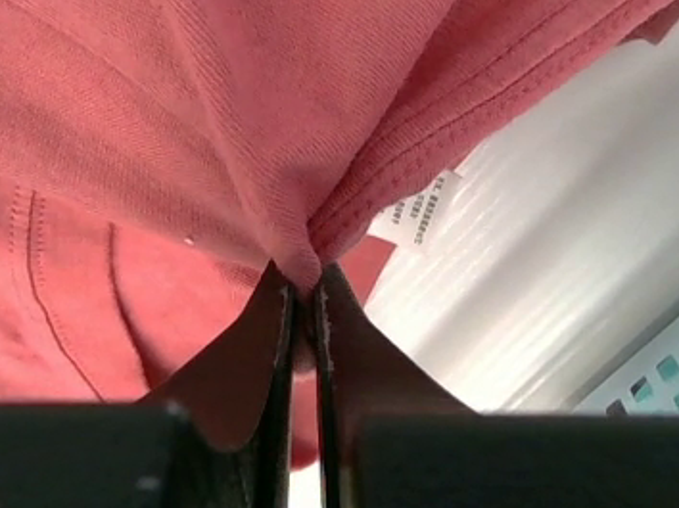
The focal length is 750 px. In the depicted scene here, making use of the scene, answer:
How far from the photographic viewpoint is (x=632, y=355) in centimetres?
24.4

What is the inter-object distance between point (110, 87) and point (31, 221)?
6.5 centimetres

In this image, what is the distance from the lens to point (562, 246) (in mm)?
219

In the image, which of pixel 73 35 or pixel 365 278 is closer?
pixel 73 35

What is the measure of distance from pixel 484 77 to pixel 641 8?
0.108ft

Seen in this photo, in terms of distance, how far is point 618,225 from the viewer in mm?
217

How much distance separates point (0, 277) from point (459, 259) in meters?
0.13

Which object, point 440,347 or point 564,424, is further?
point 440,347

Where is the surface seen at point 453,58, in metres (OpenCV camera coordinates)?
(0.024, -0.041, 0.153)

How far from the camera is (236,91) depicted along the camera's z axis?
143 mm

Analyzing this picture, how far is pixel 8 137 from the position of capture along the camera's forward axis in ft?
0.51

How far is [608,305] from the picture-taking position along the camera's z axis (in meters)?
0.24

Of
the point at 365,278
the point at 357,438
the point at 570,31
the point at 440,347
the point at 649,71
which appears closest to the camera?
the point at 357,438

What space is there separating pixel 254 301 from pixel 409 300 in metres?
0.11

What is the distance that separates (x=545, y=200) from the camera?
208mm

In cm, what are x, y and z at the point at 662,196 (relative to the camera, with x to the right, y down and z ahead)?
(9.1, -1.6, 21.3)

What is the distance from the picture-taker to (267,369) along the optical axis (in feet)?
0.30

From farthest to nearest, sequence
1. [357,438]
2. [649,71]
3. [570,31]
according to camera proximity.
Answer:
[649,71]
[570,31]
[357,438]

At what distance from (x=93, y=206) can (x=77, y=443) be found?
139 mm

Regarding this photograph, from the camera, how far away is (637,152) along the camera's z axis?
0.20 metres

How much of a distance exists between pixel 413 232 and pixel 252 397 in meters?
0.13

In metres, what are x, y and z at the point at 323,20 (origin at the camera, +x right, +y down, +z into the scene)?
(-0.003, -0.047, 0.148)

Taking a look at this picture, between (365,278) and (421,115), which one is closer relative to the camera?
(421,115)
